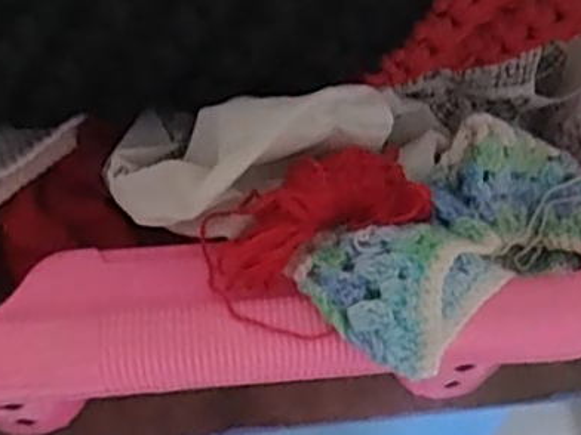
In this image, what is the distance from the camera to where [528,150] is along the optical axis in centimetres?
36.5

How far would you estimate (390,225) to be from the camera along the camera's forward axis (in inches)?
12.46

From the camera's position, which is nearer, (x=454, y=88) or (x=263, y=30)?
(x=263, y=30)

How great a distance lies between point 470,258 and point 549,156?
3.40 inches

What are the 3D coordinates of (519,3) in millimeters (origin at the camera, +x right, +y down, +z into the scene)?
(91, -85, 327)

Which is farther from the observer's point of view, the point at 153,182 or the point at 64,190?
the point at 64,190

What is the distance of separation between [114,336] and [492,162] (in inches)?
6.62

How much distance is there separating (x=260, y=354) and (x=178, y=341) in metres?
0.031

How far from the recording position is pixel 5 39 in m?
0.312

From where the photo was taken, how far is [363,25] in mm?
321

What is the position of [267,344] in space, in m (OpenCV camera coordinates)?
(-0.009, 0.047, 0.311)

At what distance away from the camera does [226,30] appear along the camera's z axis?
1.041ft

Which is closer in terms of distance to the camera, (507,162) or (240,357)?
(240,357)

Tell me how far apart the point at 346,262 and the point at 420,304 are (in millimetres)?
32

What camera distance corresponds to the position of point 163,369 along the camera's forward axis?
1.038 ft

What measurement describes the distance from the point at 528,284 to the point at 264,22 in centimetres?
14.4

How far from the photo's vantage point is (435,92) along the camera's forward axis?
1.260 feet

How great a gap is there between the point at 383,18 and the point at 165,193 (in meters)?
0.108

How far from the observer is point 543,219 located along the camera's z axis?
367 millimetres

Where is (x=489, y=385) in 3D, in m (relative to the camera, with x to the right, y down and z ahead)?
(0.123, 0.104, 0.509)

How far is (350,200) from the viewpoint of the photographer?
33.0 cm
